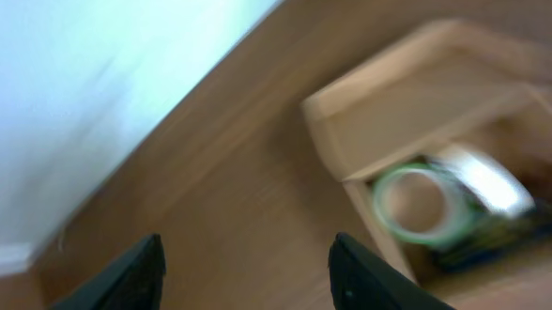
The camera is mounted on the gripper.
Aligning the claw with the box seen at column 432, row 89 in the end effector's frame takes 8.2 inches to the right and 1.1 inches down.
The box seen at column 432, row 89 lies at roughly 13.8 inches from the camera.
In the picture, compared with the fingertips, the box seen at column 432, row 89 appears higher.
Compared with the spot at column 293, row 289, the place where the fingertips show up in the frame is higher.
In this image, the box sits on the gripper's right.
